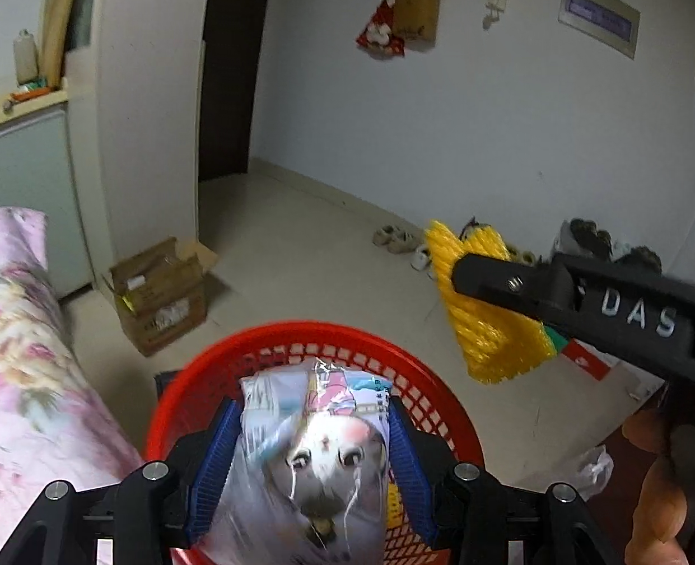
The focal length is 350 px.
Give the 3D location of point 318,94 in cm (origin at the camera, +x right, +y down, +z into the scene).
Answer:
(-13.5, -109.7, 179.6)

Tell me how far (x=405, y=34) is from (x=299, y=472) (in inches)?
69.52

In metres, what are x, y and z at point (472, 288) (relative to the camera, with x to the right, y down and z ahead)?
(0.050, 0.002, 0.131)

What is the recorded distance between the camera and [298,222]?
1783 millimetres

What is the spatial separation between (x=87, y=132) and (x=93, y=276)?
615 millimetres

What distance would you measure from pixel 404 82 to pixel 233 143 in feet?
3.808

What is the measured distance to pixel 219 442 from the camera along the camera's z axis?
0.276ft

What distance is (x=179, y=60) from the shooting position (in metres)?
0.695

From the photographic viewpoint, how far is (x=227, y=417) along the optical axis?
0.309ft

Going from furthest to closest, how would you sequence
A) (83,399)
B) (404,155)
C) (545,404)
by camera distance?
(404,155), (545,404), (83,399)

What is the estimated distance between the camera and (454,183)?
5.398 feet

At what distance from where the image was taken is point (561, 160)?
1291 millimetres

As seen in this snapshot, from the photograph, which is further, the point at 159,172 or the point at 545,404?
the point at 545,404

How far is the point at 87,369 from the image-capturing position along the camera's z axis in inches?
31.62

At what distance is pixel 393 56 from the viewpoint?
1.483 meters

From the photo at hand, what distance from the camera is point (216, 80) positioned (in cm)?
168.4

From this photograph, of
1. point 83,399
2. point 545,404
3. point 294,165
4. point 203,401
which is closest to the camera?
point 83,399

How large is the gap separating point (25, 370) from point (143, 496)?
0.562 feet

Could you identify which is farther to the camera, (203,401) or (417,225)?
(417,225)

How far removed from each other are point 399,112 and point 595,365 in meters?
1.580

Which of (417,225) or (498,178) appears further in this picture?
(417,225)

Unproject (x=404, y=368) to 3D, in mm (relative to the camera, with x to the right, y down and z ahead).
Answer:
(43, 63, 248)

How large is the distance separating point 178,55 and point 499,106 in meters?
1.327
